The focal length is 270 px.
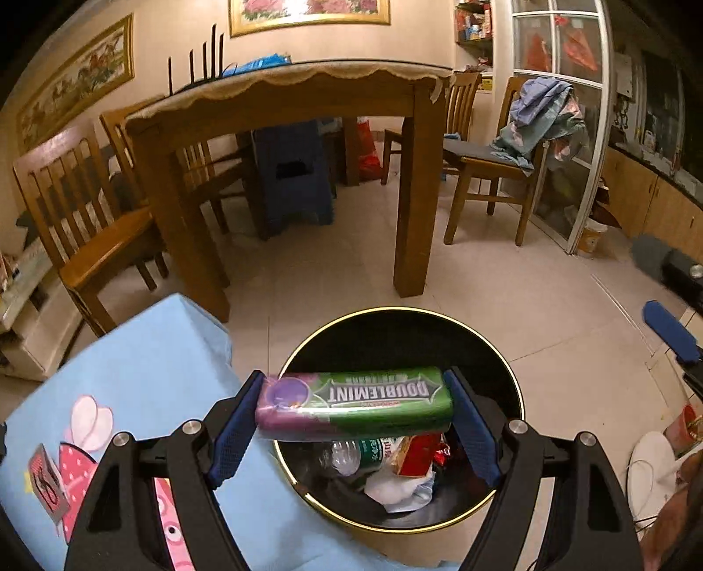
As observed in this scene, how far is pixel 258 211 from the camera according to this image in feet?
4.13

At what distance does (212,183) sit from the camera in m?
0.86

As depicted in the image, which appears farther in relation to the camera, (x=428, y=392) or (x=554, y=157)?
(x=554, y=157)

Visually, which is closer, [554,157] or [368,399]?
[368,399]

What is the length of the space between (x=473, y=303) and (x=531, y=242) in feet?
2.39

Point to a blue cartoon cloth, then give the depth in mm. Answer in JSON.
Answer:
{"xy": [145, 381], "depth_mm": 206}

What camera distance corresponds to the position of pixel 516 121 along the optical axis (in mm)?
826

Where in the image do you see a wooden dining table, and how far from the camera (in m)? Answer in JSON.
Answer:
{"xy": [286, 101], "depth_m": 0.472}

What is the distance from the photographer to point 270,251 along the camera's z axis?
49.54 inches

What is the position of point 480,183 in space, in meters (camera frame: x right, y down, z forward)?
(0.913, -0.865, 1.664)

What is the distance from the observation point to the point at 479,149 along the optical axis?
1.06 m

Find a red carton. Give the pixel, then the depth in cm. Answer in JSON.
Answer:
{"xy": [418, 452], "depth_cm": 31.5}

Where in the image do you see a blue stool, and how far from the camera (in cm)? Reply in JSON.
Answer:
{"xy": [292, 175], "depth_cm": 120.9}

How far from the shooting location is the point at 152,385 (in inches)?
8.07

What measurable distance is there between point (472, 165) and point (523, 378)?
827mm

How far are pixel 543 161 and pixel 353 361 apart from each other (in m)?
1.28

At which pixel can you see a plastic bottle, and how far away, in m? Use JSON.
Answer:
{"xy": [352, 452], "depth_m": 0.289}

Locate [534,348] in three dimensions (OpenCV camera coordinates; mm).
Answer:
(610, 155, 754)

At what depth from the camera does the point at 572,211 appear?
1.11 m

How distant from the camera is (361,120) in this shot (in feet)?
5.25

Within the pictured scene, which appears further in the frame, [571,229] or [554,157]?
[571,229]

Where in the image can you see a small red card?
[46, 480]

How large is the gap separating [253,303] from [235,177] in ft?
1.89
